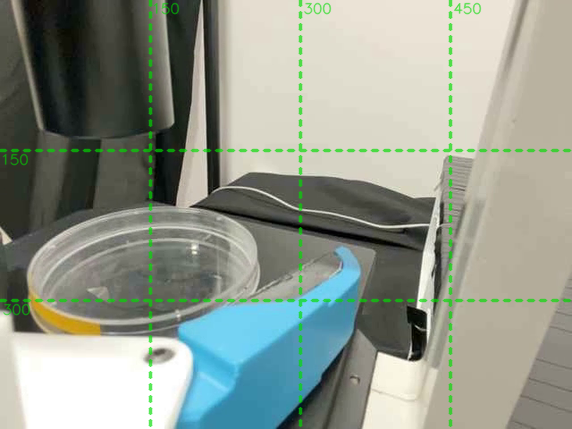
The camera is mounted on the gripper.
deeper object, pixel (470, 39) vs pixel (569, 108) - pixel (470, 39)
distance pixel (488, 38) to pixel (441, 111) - 13.7 cm
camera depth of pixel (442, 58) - 72.4 cm
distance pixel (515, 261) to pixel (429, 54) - 72.9 cm
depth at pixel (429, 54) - 72.9 cm
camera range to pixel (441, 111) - 75.6 cm
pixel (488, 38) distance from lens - 68.7 cm
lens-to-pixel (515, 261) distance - 9.6 cm
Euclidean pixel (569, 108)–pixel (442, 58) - 72.8 cm
